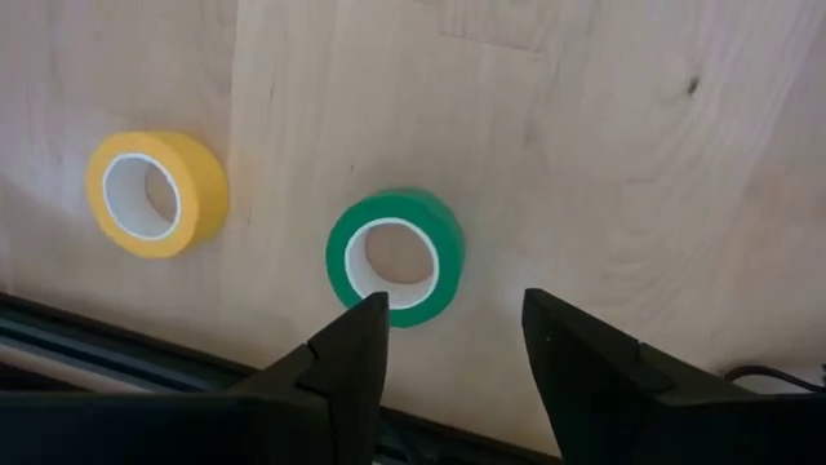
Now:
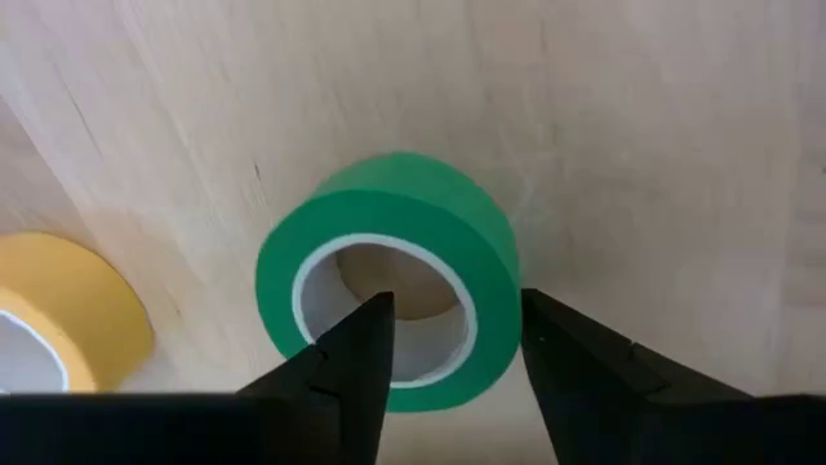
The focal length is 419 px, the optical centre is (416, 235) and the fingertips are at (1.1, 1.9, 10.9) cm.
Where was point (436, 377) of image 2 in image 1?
[405, 306]
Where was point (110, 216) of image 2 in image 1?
[247, 153]
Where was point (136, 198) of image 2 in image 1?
[270, 154]
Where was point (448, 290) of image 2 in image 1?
[430, 262]
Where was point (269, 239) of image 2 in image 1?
[348, 210]
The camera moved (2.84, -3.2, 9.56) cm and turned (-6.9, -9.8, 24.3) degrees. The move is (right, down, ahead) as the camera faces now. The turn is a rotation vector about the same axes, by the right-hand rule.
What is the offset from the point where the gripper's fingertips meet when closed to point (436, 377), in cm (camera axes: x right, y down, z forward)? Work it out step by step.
Match in image 1: (405, 306)
Lens distortion: small
With the camera's turn undone = (405, 306) rotated by (6.9, 9.8, -24.3) degrees = (495, 240)
Shift in y = 240 − 377 = -137 px
Pixels from centre = 240 − 235 = 5 px
Depth = (focal length × move down − pixels from centre × move ahead) ÷ shift = (419 × (-3.2) − 5 × 9.56) ÷ (-137) = (-1340.8 − 47.8) ÷ (-137) = -1388.6 ÷ (-137) = 10.1 cm
Right of the camera = (x − centre x) × depth ÷ focal length = (436 − 416) × 10.1 ÷ 419 = 0.5 cm
Down from the camera = (y − centre y) × depth ÷ focal length = (377 − 235) × 10.1 ÷ 419 = 3.4 cm
Offset = (right, down, depth) − fingertips = (0.5, 3.4, 10.1) − (1.1, 1.9, 10.9) = (-0.6, 1.5, -0.8) cm
Between the fingers? maybe
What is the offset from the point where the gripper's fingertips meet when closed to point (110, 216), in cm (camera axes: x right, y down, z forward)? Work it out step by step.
Match in image 1: (247, 153)
Lens distortion: small
With the camera's turn undone = (247, 153) rotated by (6.9, 9.8, -24.3) degrees = (293, 167)
Shift in x = 293 − 110 = 183 px
Pixels from centre = 293 − 416 = -123 px
Depth = (focal length × move right − pixels from centre × move ahead) ÷ shift = (419 × 2.84 − (-123) × 9.56) ÷ 183 = (1189.96 − (-1175.88)) ÷ 183 = 2365.84 ÷ 183 = 12.9 cm
Right of the camera = (x − centre x) × depth ÷ focal length = (110 − 416) × 12.9 ÷ 419 = -9.4 cm
Down from the camera = (y − centre y) × depth ÷ focal length = (216 − 235) × 12.9 ÷ 419 = -0.6 cm
Offset = (right, down, depth) − fingertips = (-9.4, -0.6, 12.9) − (1.1, 1.9, 10.9) = (-10.5, -2.5, 2.0) cm
Between the fingers? no
